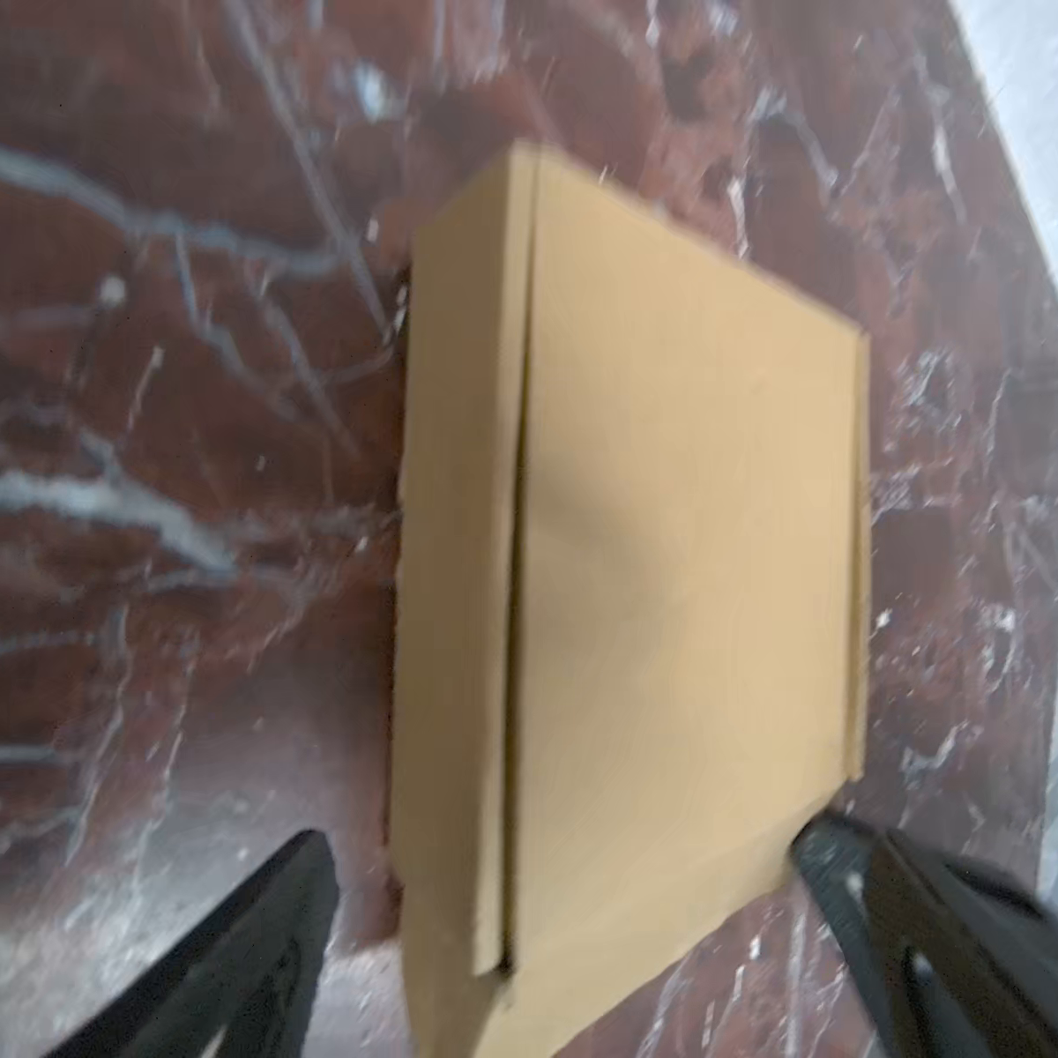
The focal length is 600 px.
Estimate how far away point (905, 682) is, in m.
0.363
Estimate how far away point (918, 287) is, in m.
0.372
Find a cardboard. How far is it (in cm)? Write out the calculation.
Position in the image: (629, 703)
Edges: (618, 1001), (647, 210)
Apparent size = sqrt((647 - 618)^2 + (1001 - 210)^2) = 792 px
Actual size: about 19.1 cm
Depth = focal length * actual size / apparent size = 600 * 19.1 / 792 = 14.5 cm
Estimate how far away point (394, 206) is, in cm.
15.6
